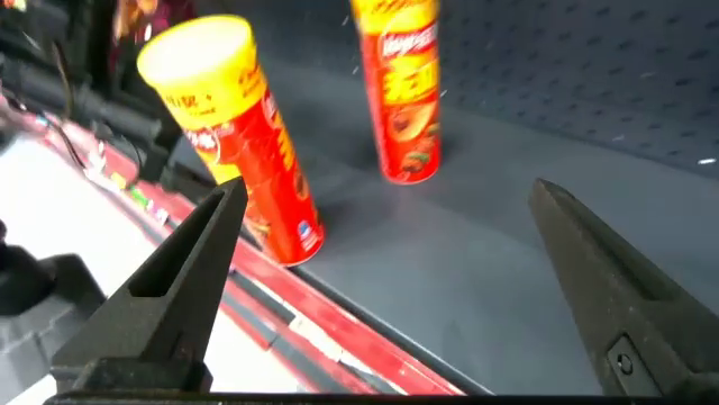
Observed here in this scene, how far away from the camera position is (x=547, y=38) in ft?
1.190

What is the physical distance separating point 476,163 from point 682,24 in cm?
19.7

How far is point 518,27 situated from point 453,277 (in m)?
0.258

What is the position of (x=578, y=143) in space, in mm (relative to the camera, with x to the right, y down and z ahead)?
(243, -65, 411)

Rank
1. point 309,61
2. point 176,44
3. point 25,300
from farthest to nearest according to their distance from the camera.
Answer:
point 309,61
point 25,300
point 176,44

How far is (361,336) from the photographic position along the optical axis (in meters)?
0.312

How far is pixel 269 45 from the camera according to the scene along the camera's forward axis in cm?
65.0

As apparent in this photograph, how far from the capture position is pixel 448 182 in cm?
40.1

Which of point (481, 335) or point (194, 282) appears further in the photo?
point (481, 335)

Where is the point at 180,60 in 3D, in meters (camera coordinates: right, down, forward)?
(-0.099, -0.079, 0.207)

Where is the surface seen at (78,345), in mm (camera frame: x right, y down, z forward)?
(-49, 25, 65)

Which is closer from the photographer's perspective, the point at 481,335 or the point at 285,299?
the point at 481,335

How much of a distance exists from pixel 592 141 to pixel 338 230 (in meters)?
0.292

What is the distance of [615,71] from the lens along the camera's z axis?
1.140 ft

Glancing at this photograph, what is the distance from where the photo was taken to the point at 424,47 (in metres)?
0.292

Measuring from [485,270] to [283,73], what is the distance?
468mm

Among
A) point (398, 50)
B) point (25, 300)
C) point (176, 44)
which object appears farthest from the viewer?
point (25, 300)

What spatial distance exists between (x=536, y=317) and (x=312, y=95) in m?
0.424

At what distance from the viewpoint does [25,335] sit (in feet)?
1.525

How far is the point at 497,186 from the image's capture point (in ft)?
1.270

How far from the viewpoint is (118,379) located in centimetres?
6.2

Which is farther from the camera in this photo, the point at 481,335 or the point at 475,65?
the point at 475,65

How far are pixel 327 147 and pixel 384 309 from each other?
9.17 inches
